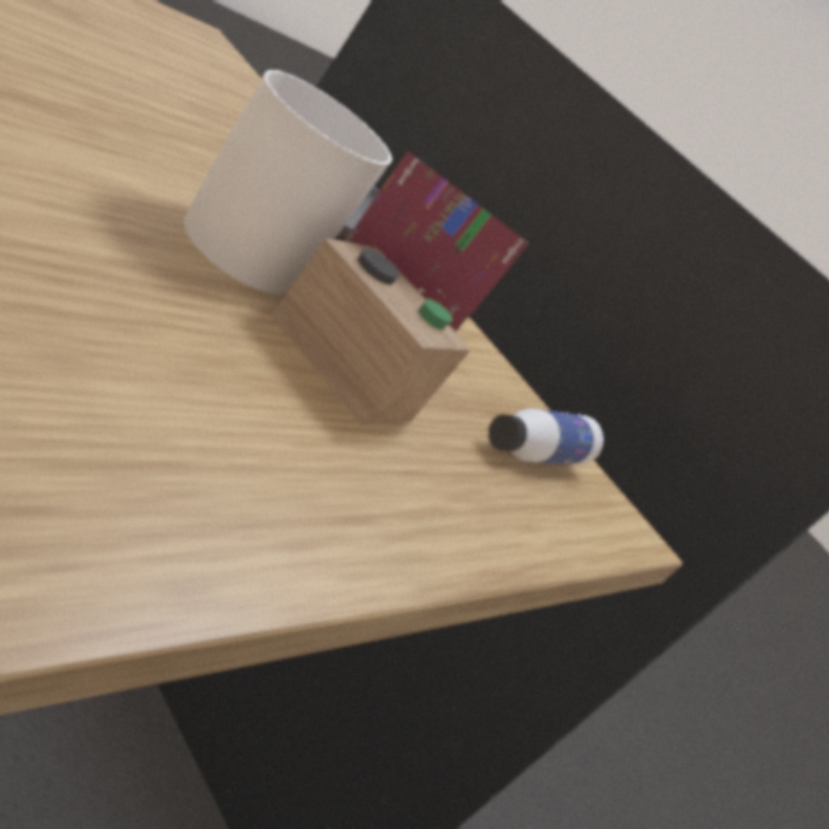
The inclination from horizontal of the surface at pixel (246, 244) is 87°.
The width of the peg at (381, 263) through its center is 3.4 cm.
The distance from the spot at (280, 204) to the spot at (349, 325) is 10.8 cm.
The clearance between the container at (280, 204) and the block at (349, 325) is 2.4 cm.
